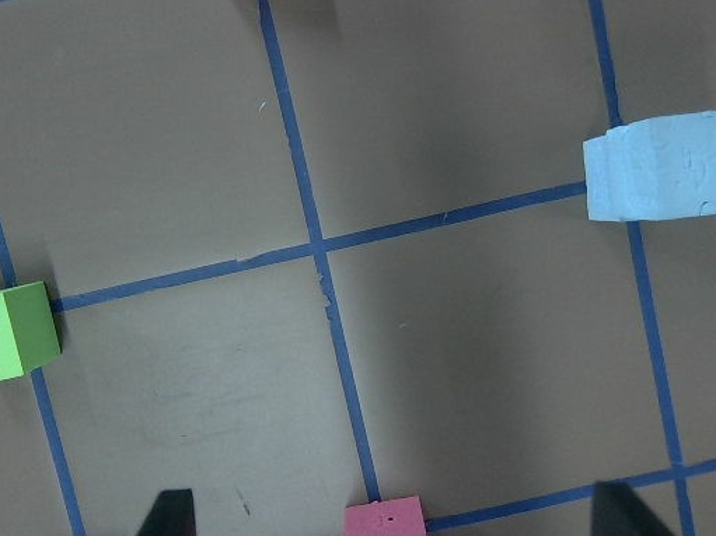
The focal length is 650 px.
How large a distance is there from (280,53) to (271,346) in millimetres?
226

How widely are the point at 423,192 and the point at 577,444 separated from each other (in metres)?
0.235

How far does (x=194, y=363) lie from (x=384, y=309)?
157 mm

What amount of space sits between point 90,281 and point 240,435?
0.558 feet

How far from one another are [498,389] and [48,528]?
0.382 metres

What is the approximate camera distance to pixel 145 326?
0.509 m

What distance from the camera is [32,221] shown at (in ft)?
1.640

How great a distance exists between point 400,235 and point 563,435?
206mm

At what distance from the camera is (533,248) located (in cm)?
50.7

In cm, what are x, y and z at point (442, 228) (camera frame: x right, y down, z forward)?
(6.5, -3.0, 50.5)

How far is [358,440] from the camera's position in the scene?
0.520 metres

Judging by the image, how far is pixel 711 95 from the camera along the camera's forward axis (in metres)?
0.498

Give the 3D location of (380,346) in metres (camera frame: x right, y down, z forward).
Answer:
(0.018, 0.062, 0.513)

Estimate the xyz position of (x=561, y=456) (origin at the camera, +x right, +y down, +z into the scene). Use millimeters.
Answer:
(161, 151, 522)

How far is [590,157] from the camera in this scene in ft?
1.605

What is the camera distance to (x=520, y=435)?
52.0cm

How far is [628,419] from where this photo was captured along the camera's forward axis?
520mm

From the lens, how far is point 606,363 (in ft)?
1.692

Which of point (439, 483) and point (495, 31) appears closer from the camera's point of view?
point (495, 31)
